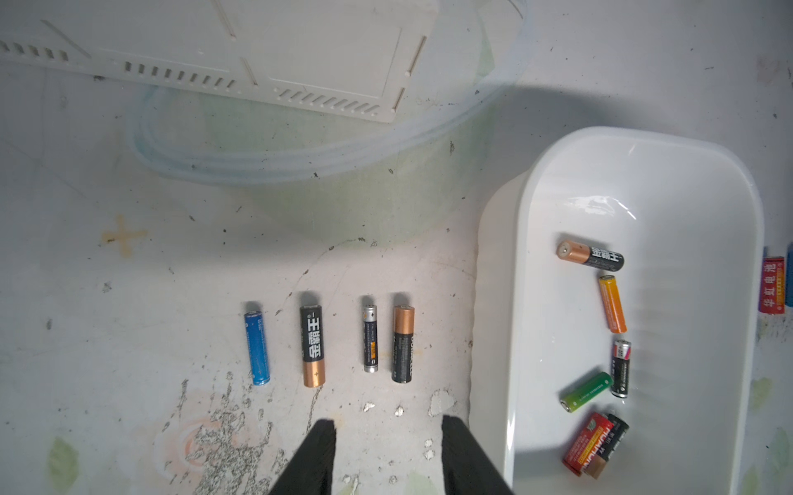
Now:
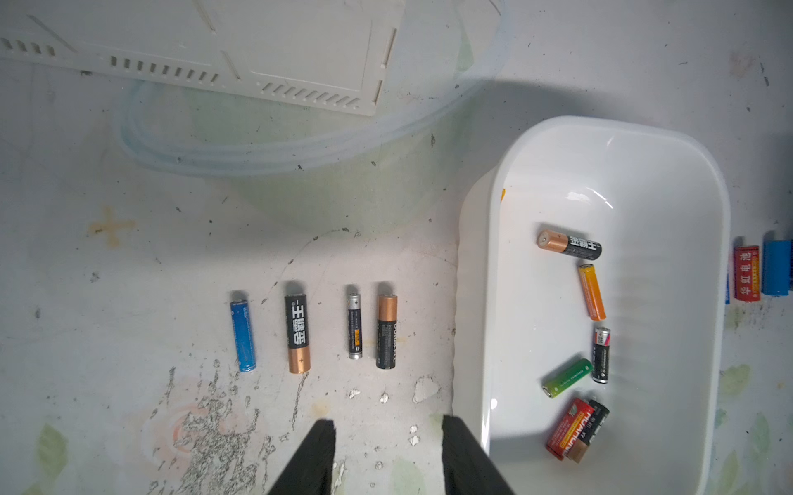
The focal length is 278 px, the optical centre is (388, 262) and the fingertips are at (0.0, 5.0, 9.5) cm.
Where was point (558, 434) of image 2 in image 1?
[575, 449]
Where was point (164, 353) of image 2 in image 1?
[176, 365]
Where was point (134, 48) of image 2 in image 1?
[149, 53]
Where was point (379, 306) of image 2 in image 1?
[396, 318]
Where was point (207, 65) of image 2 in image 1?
[224, 71]
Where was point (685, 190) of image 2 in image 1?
[716, 202]
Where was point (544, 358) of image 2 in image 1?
[563, 371]
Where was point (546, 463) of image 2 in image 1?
[563, 479]
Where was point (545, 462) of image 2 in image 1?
[562, 477]
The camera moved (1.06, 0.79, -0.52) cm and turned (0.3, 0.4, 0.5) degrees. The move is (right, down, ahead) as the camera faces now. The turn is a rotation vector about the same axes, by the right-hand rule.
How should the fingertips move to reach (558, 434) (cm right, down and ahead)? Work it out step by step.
Same point in image 1: (575, 449)
Lens distortion: small, but non-square pixels can throw off triangulation
Estimated depth ~ 22.3 cm
Right of the camera ~ 13.7 cm
Down from the camera ~ 12.9 cm
Offset = (right, down, depth) - fingertips = (13.7, 12.9, 22.3) - (0.0, 5.0, 9.5) = (13.7, 7.9, 12.8) cm
If I closed now, would that point be between the fingertips? no
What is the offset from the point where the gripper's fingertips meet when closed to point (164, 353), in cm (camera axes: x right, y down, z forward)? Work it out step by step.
Same point in image 1: (176, 365)
Lens distortion: small
Without the rotation = (176, 365) rotated by (-0.3, -0.4, -0.5) degrees = (173, 369)
Parallax in y = 369 - 353 = 16 px
Pixels from centre = 369 - 262 = 107 px
Depth = (focal length * move down - pixels from centre * move ahead) / parallax = (278 * 0.79 - 107 * (-0.52)) / 16 = (219.62 - (-55.64)) / 16 = 275.26 / 16 = 17.2 cm
Right of the camera ~ -13.9 cm
Down from the camera ~ 5.2 cm
Offset = (right, down, depth) - fingertips = (-13.9, 5.2, 17.2) - (0.0, 5.0, 9.5) = (-13.9, 0.2, 7.7) cm
If I closed now, would that point be between the fingertips? no
